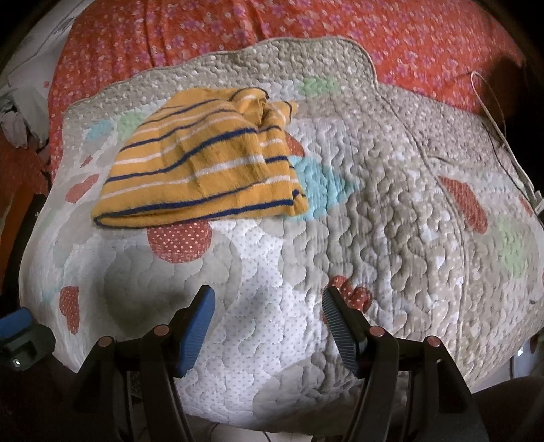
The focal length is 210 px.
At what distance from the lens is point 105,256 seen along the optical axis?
158 millimetres

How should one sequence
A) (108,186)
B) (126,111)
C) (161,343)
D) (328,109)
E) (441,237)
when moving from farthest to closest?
(126,111) → (328,109) → (108,186) → (441,237) → (161,343)

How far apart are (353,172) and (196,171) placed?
0.157m

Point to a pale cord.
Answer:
[493, 112]

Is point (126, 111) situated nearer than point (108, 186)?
No

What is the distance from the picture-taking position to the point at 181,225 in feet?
0.572

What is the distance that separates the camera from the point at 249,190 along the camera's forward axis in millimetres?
163

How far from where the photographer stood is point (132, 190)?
14.7 cm

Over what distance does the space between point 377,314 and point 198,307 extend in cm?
13.0

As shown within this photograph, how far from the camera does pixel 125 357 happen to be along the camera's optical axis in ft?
0.185

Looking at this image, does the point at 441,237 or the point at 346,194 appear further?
the point at 346,194

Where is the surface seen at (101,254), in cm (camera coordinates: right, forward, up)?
(-16.8, 16.0, -2.1)

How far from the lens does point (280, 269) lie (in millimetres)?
174

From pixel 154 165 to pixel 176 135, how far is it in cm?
3.4

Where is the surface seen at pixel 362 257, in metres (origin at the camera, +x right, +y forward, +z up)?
(0.081, 0.166, -0.021)

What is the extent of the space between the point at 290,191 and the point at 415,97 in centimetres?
42.2

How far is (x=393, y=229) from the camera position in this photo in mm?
159

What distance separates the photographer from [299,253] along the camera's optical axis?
0.184 meters
